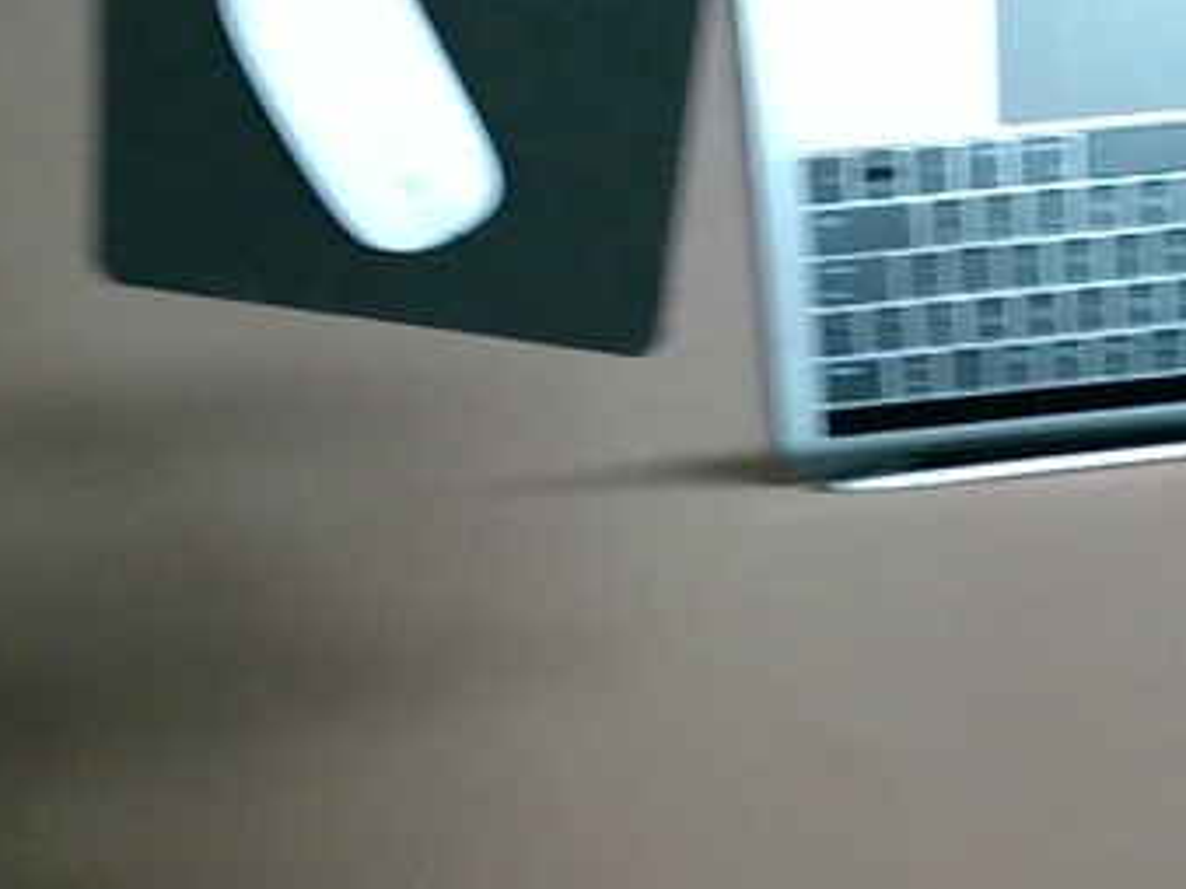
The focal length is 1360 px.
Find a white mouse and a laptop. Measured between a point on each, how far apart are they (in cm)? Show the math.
White mouse: pixel (334, 36), depth ~ 44.5 cm
Laptop: pixel (1180, 141), depth ~ 48.3 cm
Gap across the image ~ 29.2 cm
Depth gap = 48.3 - 44.5 = 3.8 cm
Total distance = sqrt(gap across the image**2 + depth gap**2) = sqrt(29.2**2 + 3.8**2) = 29.4 cm
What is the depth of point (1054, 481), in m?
0.525
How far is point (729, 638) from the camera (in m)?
0.539
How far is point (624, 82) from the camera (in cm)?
47.4
